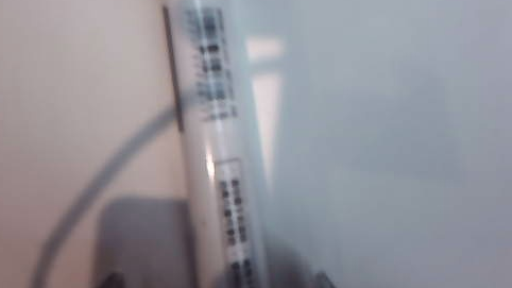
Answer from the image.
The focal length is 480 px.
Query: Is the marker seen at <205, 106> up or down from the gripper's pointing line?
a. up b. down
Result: a
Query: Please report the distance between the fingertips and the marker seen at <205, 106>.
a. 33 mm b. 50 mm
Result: a
